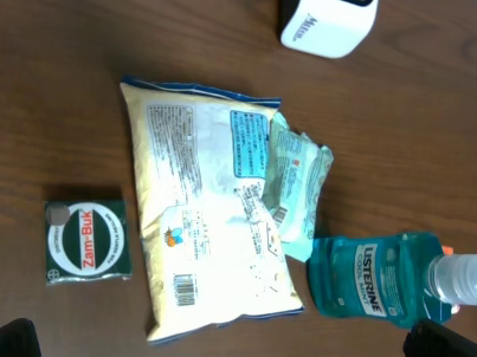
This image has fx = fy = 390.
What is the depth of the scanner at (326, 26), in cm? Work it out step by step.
Actual size ~ 9.7 cm
Edge pixels: (277, 26), (372, 26)
Size in the image = 372 - 277 = 95 px
Depth = focal length * actual size / size in the image = 390 * 9.7 / 95 = 39.8 cm
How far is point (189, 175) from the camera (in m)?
0.300
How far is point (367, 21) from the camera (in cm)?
38.9
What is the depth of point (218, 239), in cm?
30.7
